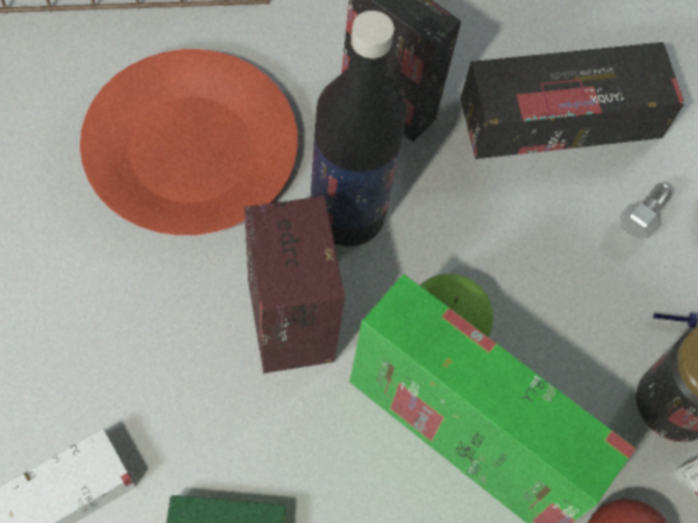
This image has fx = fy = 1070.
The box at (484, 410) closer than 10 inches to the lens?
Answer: no
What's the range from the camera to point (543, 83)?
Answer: approximately 41.4 inches
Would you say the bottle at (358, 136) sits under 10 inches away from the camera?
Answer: no
